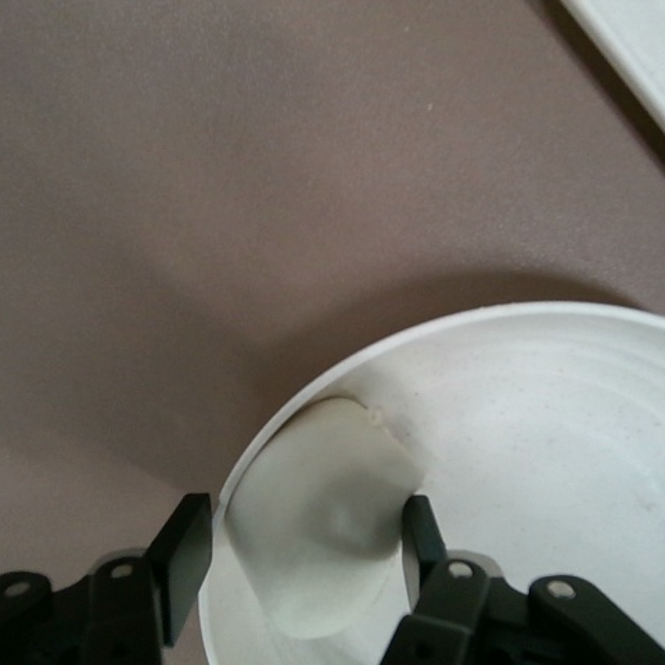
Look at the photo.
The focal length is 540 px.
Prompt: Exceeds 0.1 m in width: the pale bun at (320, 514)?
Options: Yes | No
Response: No

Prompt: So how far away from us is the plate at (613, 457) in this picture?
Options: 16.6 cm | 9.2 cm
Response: 16.6 cm

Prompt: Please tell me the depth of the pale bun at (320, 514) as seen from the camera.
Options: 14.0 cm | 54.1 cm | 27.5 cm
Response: 14.0 cm

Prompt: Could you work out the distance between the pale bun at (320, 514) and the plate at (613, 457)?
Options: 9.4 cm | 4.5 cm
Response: 9.4 cm

